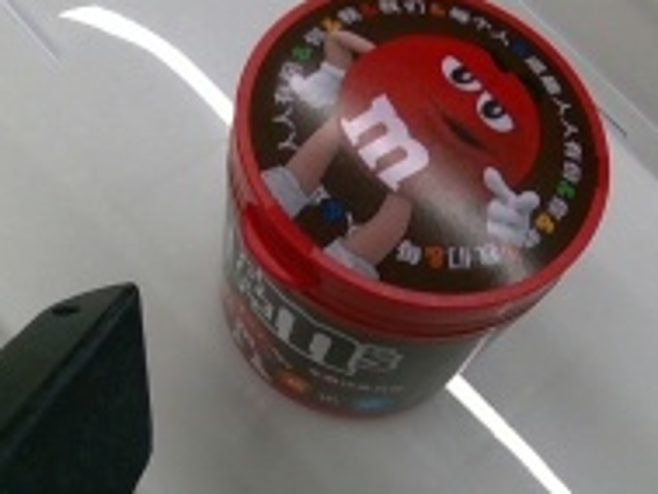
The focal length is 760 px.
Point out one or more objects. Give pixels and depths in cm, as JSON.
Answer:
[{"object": "tub", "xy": [416, 196], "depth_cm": 11.9}]

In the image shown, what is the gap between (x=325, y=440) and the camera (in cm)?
17.8

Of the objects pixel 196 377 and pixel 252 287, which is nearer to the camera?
pixel 252 287

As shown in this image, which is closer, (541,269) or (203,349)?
(541,269)

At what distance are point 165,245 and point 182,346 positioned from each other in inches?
1.06

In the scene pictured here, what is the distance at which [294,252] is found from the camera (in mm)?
116

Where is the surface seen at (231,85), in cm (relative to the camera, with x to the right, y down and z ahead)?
(-2.7, -4.5, 21.5)

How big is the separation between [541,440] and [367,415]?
0.046 metres

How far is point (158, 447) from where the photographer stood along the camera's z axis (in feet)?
0.564

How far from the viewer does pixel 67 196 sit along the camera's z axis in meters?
0.194

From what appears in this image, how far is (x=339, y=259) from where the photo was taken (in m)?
0.115

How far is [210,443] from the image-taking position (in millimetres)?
174

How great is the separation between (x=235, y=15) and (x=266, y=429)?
12.2 cm

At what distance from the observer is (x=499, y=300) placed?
0.381ft

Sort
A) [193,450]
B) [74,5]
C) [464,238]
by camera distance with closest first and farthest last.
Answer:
[464,238] → [193,450] → [74,5]

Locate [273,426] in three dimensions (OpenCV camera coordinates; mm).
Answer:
(-13, 42, 177)

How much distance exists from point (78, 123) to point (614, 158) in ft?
0.507

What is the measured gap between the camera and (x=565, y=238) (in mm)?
122
